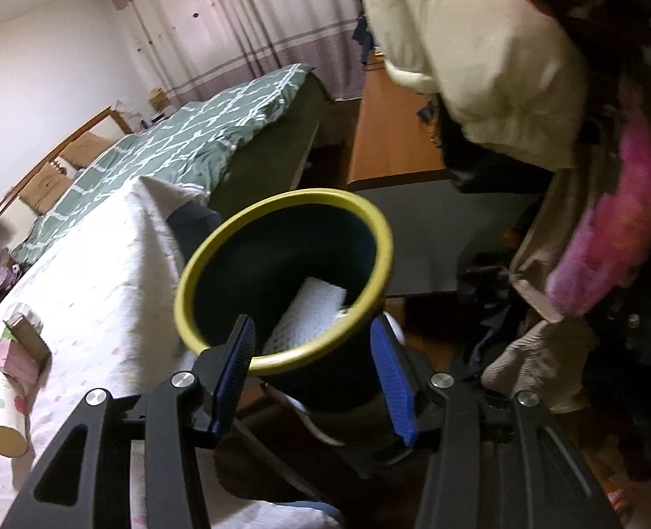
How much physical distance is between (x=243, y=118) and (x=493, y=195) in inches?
41.56

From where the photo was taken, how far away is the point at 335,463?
77.4cm

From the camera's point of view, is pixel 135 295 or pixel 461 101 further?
pixel 135 295

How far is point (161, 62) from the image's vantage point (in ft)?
8.016

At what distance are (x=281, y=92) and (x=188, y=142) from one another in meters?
0.554

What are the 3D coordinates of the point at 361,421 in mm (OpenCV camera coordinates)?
(60, 252, 435)

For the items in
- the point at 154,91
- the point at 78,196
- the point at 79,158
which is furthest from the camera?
the point at 154,91

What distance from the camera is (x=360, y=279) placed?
0.392 m

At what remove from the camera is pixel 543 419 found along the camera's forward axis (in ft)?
0.183

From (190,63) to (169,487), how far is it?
3.577 m

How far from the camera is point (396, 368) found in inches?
3.42

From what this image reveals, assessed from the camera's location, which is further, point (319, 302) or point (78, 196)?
point (78, 196)

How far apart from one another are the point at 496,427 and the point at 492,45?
17.8 centimetres

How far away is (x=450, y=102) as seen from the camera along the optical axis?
172mm

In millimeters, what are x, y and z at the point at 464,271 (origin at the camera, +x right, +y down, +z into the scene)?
(348, 21, 694)

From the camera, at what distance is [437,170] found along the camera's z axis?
528 millimetres

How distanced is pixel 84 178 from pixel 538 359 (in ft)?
8.930

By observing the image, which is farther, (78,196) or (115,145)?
(115,145)

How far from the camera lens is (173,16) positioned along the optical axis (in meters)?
2.042

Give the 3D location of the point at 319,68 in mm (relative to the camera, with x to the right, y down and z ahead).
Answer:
(-41, -1854, 2417)

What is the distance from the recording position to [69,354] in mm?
226

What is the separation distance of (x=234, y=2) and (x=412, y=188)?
292.0 centimetres

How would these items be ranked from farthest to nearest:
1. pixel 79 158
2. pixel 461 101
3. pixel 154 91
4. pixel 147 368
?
pixel 154 91 > pixel 79 158 > pixel 147 368 > pixel 461 101
